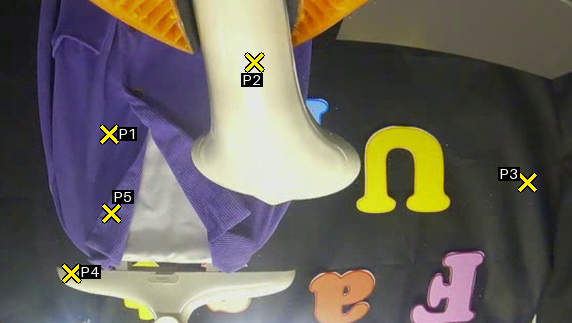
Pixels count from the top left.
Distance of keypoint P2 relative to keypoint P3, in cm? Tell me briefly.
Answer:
Roughly 112.6 cm.
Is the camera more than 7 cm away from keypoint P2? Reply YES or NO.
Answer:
YES
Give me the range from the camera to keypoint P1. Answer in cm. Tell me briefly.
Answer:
Close to 40.8 cm.
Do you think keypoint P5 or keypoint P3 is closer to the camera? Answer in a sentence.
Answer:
Keypoint P5 is closer to the camera.
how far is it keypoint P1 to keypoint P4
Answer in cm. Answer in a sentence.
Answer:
They're about 28.0 cm apart.
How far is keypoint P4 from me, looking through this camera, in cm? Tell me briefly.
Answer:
Close to 44.7 cm.
